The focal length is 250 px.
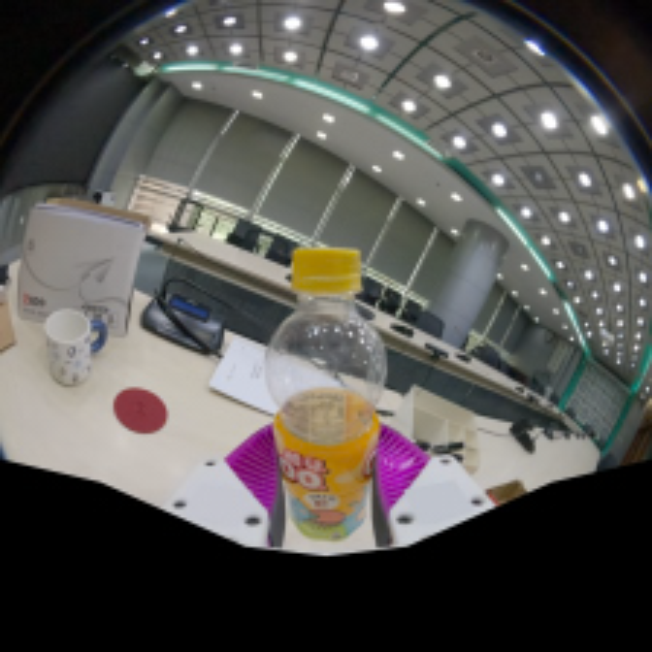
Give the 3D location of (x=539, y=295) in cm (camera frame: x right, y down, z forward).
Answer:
(588.1, -82.2, 506.3)

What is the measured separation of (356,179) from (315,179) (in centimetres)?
92.4

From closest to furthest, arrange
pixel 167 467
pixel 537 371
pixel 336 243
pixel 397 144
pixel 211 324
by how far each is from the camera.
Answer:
pixel 167 467, pixel 211 324, pixel 397 144, pixel 336 243, pixel 537 371

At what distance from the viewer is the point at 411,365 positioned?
214.0 centimetres

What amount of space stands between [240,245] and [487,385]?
4335 millimetres

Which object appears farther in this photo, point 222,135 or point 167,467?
point 222,135

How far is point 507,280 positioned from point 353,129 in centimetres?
607.5

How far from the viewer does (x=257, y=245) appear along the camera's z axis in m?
4.551

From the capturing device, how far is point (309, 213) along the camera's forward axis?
15.995 feet

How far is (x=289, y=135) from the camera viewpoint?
13.218 feet

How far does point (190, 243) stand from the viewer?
1.579 meters

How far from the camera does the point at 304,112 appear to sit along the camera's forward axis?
2.969m

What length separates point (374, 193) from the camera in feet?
16.772

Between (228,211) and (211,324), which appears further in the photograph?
(228,211)

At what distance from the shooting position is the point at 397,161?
353.3 centimetres

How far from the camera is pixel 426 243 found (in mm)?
6009

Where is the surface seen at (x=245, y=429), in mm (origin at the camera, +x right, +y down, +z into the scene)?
(-130, 168, 373)

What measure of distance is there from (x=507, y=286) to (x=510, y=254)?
2.935m

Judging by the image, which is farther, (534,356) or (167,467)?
(534,356)

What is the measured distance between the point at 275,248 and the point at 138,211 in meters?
3.049

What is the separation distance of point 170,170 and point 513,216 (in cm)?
616.1

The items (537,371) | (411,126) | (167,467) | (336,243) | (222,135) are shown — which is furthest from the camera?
(537,371)

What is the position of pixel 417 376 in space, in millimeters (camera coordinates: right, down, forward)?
(834, 471, 2193)
